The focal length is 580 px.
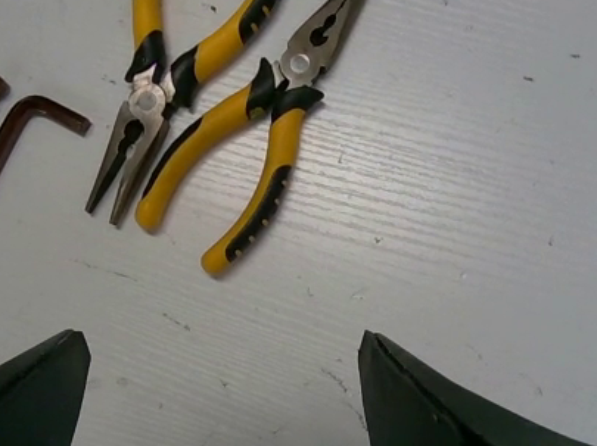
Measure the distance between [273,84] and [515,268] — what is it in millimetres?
137

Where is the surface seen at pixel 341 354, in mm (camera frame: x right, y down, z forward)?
(19, 61, 264)

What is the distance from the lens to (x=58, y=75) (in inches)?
11.51

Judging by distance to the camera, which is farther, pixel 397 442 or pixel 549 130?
pixel 549 130

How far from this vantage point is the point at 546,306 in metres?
0.261

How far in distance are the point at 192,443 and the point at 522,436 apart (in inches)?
8.29

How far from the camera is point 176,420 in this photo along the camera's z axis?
0.870ft

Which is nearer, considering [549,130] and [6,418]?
[6,418]

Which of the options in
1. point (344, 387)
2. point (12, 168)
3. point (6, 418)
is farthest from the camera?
point (12, 168)

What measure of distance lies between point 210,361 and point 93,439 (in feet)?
0.232

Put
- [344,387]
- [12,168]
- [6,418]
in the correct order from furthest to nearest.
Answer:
[12,168]
[344,387]
[6,418]

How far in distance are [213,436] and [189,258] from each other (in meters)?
0.086

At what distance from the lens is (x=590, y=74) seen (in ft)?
0.900

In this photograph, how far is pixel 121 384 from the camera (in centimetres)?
26.9

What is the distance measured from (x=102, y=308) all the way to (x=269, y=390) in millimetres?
91

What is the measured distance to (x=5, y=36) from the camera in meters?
0.297

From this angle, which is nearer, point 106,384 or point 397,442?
point 397,442

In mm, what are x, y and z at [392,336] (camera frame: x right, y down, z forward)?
(43, 52, 264)

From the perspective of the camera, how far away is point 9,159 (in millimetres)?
288

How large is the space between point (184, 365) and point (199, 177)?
0.299ft

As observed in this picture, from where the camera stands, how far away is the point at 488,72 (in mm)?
277

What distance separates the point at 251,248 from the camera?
273mm

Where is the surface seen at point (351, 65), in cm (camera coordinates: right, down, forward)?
(2.4, -7.3, 28.2)
